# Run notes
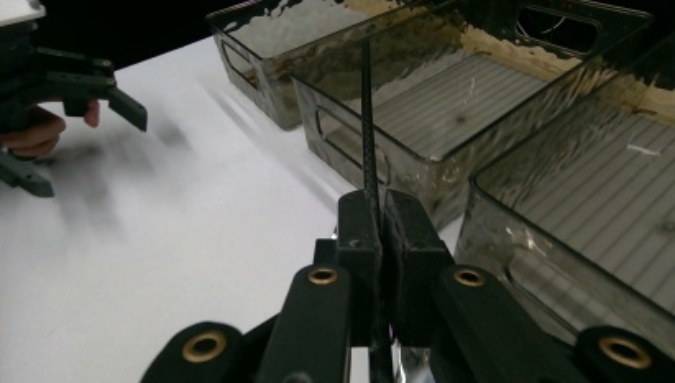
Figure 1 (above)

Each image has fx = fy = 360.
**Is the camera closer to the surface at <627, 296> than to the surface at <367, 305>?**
No

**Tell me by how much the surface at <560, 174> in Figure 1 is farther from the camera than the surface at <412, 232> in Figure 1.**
About 19 centimeters

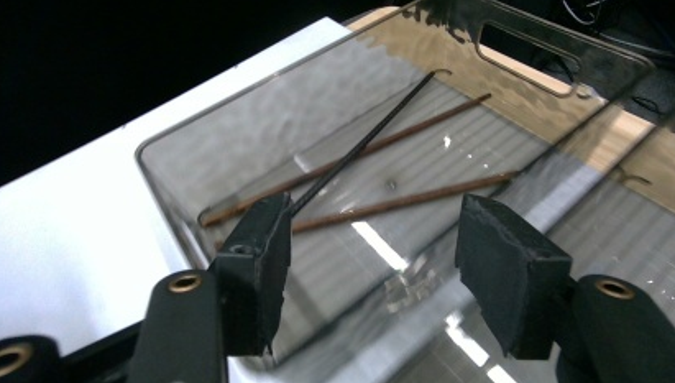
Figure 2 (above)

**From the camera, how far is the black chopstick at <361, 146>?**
About 29 centimeters

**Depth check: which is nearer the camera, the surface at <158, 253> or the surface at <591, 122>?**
The surface at <591, 122>

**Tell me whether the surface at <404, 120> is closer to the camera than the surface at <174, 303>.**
No

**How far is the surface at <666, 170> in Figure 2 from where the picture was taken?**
About 22 centimeters

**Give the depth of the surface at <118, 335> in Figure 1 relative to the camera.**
About 23 centimeters

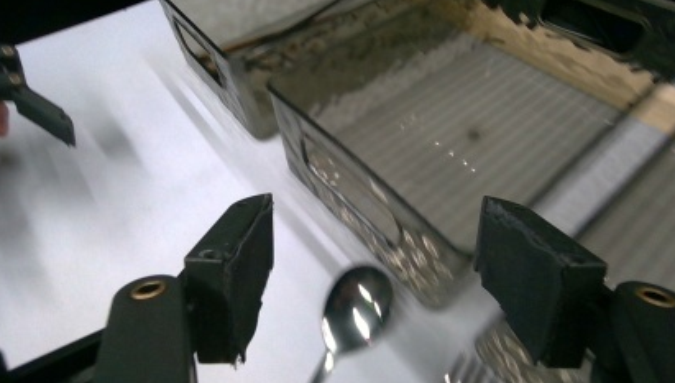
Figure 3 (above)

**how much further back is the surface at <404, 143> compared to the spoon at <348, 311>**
About 9 centimeters

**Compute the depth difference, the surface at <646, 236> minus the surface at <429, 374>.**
About 4 centimeters

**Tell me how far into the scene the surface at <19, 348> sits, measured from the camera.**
About 20 centimeters

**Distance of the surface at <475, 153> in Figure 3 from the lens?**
About 27 centimeters

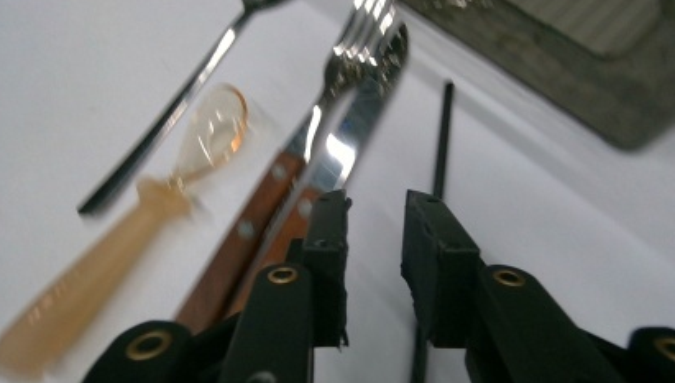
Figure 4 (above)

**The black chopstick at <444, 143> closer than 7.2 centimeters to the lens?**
No

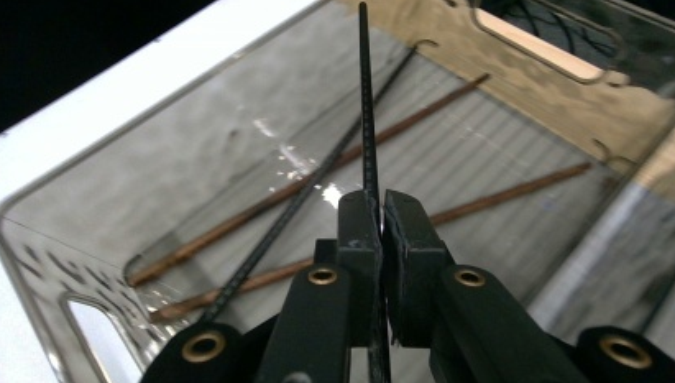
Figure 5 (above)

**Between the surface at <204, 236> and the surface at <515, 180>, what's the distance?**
About 18 centimeters

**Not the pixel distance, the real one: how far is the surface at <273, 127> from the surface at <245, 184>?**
About 4 centimeters

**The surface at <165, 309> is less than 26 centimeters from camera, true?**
Yes

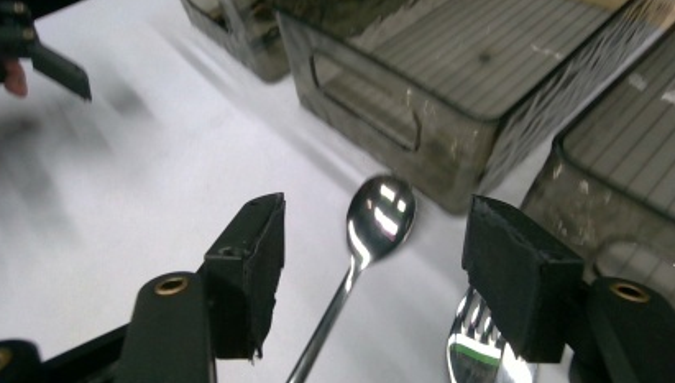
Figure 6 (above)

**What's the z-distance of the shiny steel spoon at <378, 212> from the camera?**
About 19 centimeters

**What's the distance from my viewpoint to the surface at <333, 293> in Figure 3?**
About 20 centimeters

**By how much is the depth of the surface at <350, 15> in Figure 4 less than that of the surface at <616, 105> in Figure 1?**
8 centimeters

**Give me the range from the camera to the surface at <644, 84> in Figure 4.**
About 13 centimeters

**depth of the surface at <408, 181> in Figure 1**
About 22 centimeters

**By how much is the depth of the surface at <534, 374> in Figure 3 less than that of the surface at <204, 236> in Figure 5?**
6 centimeters

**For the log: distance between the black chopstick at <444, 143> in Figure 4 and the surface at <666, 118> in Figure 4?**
About 8 centimeters

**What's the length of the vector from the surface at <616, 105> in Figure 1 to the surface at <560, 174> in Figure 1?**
About 7 centimeters

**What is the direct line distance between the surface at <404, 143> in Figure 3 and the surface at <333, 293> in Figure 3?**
About 14 centimeters

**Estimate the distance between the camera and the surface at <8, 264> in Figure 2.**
About 27 centimeters

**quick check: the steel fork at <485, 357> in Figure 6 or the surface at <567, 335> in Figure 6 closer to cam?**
The surface at <567, 335> in Figure 6

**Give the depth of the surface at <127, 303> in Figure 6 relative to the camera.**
About 20 centimeters

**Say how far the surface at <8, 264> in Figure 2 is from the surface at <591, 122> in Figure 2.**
About 40 centimeters

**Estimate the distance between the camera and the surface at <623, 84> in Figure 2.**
About 21 centimeters

